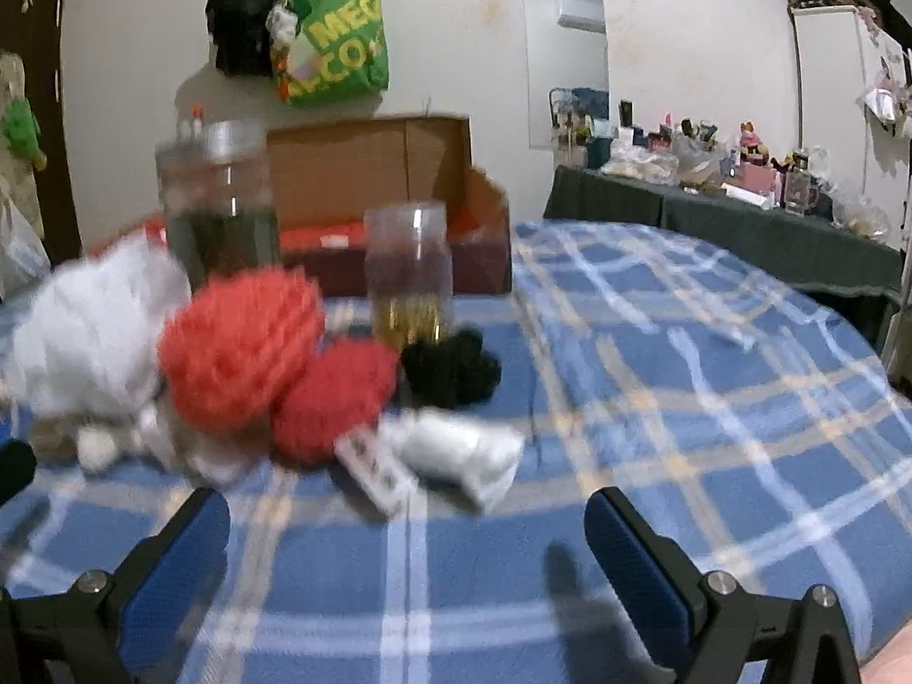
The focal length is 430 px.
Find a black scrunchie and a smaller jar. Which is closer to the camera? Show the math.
Black scrunchie: pixel (455, 365), depth: about 17.8 cm
Smaller jar: pixel (407, 273), depth: about 19.9 cm
Depths: 17.8 < 19.9
Answer: black scrunchie
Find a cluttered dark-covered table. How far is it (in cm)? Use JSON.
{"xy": [722, 209], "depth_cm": 67.6}
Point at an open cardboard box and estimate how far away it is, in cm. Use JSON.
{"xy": [377, 162], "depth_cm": 48.5}
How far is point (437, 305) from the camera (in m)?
0.21
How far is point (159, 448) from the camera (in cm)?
15.0
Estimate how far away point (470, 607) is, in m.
0.10
